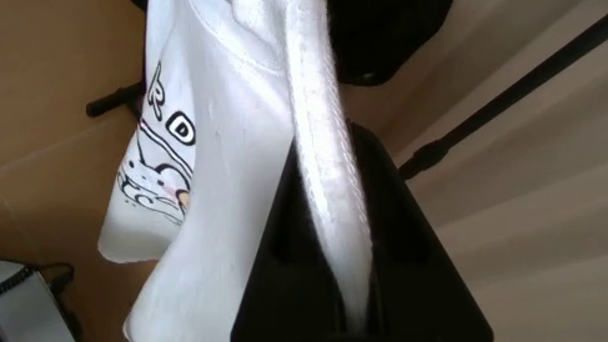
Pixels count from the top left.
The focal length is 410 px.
**Tell me how far into the scene pixel 528,169 sits, measured from the camera. Round it.**
The camera is separated from pixel 528,169 by 80cm.

**What's the depth of pixel 112,87 in this frame? Round it.**
The estimated depth of pixel 112,87 from the camera is 128cm.

**50cm: is pixel 487,59 farther than that from the camera? (Y/N)**
Y

**Which lies at the greater depth: pixel 28,332 or pixel 592,134?**
Seen from the camera, of pixel 28,332 and pixel 592,134 the further one is pixel 28,332.

**At what distance from the camera does pixel 442,227 appear? Round it.**
The distance from the camera to pixel 442,227 comes out to 104cm.

